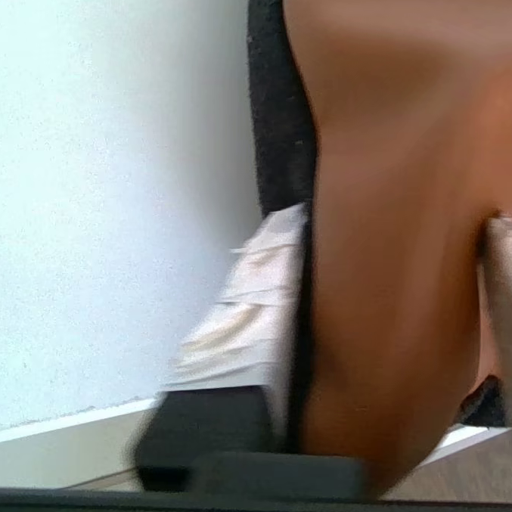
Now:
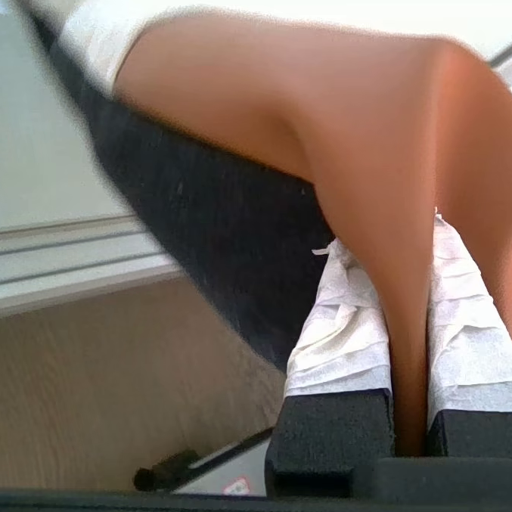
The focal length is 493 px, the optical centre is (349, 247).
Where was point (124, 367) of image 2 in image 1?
out of view
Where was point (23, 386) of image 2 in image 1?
out of view
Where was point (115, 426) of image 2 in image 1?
out of view
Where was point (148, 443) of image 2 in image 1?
out of view
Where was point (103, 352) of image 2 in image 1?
out of view
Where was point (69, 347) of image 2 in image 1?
out of view
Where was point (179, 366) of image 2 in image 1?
out of view
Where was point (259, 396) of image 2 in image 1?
out of view
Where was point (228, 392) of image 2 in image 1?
out of view
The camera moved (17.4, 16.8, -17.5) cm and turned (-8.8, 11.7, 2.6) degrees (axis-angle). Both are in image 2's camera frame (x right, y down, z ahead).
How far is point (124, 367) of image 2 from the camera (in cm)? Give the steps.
In image 1: out of view, so can't triangulate
Estimated depth ≈ 79.4 cm
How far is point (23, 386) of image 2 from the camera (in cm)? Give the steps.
In image 1: out of view, so can't triangulate
Estimated depth ≈ 69.7 cm
